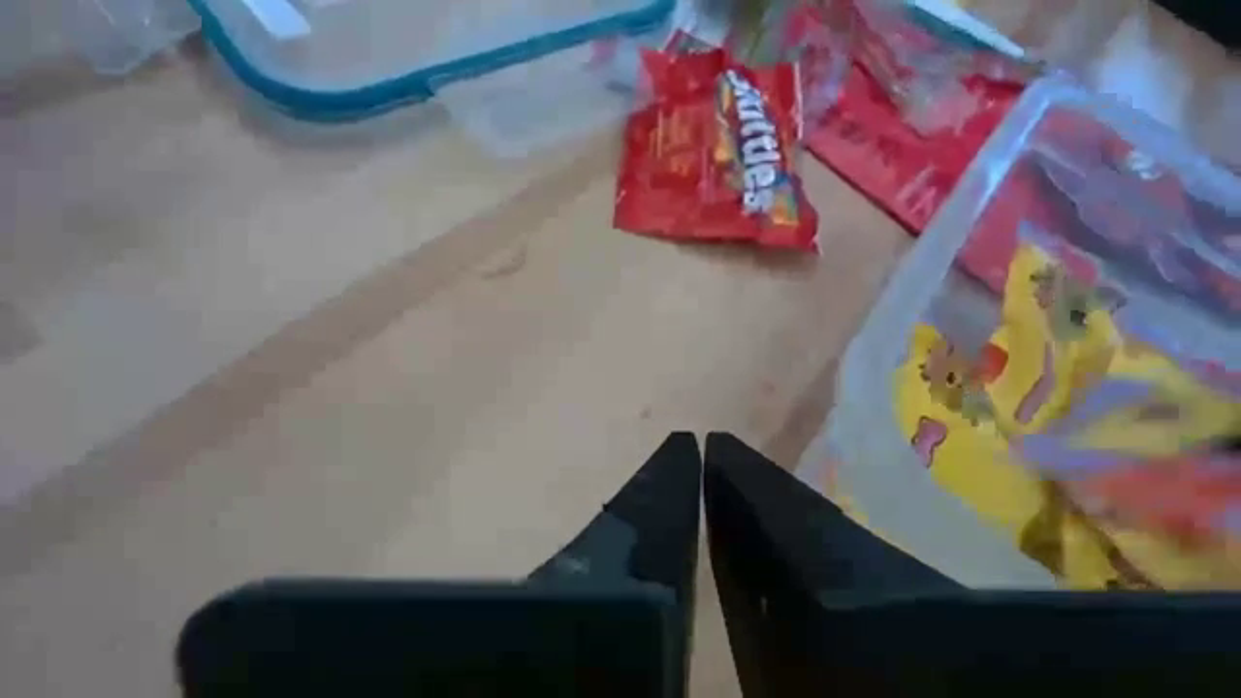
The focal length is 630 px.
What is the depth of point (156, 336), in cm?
15.0
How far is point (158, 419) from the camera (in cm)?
14.0
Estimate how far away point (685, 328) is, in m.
0.200
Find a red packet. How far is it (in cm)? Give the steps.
Pixel: (708, 185)
Opposite edges: (626, 139), (794, 152)
Size in the image = √((794 - 626)² + (152 - 139)²) = 169 px
Physical size ≈ 6.1 cm
Distance = focal length × physical size / size in the image = 630 × 6.1 / 169 = 22.7 cm
